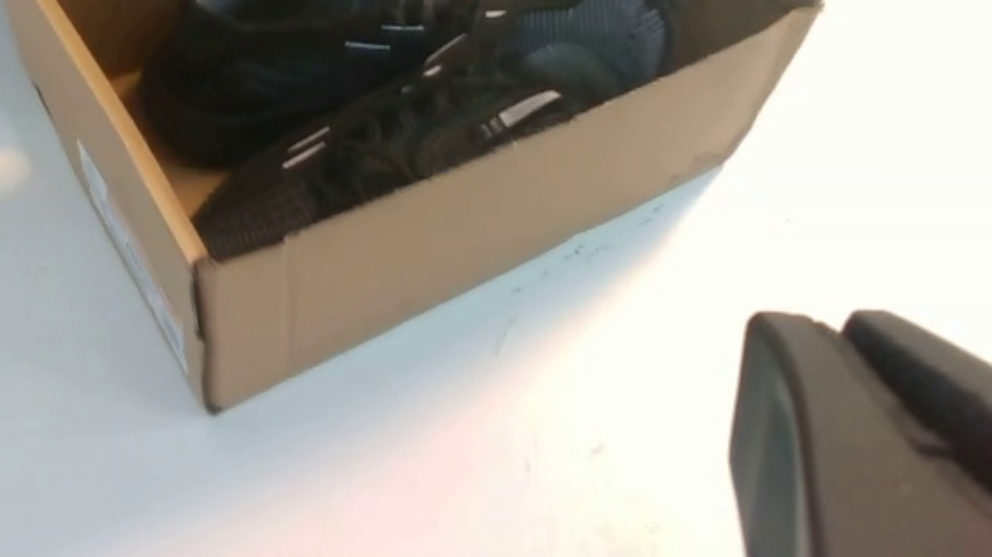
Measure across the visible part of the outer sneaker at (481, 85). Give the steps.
Physical span ≈ 22.8 cm
Edge pixels: (205, 202), (657, 11)
Span in pixels = √((657 − 205)² + (202 − 11)²) = 491 px
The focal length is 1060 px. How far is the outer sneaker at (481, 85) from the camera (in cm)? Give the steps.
Depth = focal length × physical span ÷ span in pixels = 1060 × 22.8 ÷ 491 = 49.2 cm
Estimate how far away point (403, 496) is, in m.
0.467
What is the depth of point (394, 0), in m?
0.531
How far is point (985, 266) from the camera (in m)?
0.583
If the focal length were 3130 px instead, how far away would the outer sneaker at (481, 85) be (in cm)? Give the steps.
Depth = focal length × physical span ÷ span in pixels = 3130 × 22.8 ÷ 491 = 145.3 cm
